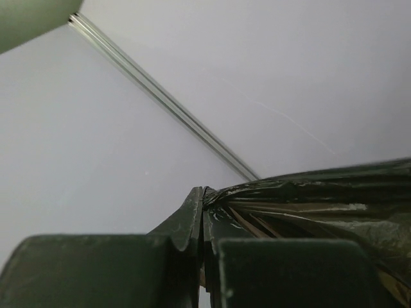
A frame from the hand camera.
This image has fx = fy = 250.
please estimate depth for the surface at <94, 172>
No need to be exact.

47 cm

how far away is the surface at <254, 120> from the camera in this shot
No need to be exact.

67 cm

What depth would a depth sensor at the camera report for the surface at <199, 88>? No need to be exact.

64 cm

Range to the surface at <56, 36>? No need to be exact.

53 cm

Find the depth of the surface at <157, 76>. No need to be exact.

65 cm

